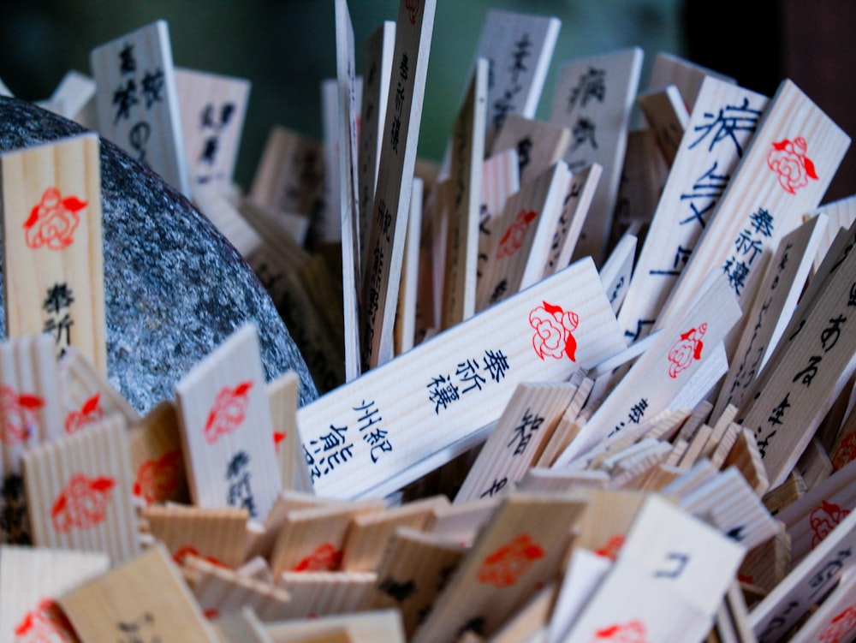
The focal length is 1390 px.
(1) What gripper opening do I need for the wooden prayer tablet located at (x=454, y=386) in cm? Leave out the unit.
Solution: 3.3
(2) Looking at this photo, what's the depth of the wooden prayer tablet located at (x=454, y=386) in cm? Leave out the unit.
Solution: 46.6
